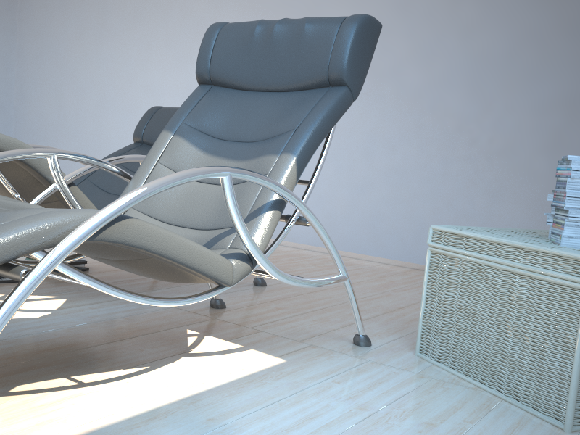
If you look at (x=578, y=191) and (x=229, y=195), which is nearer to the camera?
(x=229, y=195)

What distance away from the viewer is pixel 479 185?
14.5 feet

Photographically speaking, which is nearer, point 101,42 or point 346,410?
point 346,410

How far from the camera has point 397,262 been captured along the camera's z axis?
479cm

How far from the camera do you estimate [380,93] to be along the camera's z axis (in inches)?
191

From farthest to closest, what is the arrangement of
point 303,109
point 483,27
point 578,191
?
point 483,27, point 303,109, point 578,191

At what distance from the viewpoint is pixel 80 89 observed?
6.82 m

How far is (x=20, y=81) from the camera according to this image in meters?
7.41

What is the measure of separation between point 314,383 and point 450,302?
1.98 feet

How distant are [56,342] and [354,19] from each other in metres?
1.54

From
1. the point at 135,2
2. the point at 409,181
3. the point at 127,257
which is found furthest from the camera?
the point at 135,2

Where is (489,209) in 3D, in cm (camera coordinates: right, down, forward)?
(137, -5, 439)

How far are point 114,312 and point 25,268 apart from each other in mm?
1466

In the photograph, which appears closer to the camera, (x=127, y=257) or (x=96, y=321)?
(x=127, y=257)

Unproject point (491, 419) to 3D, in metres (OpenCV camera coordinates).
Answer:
(0.59, 0.59, 1.86)

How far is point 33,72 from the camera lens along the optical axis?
7.27 m

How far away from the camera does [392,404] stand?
6.31ft

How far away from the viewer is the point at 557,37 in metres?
4.12

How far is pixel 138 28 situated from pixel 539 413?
548 cm

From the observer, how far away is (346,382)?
209 centimetres

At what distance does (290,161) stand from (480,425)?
38.9 inches

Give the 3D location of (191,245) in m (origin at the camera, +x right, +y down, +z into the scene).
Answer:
(-0.26, 0.07, 1.71)

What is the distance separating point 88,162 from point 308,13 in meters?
3.36
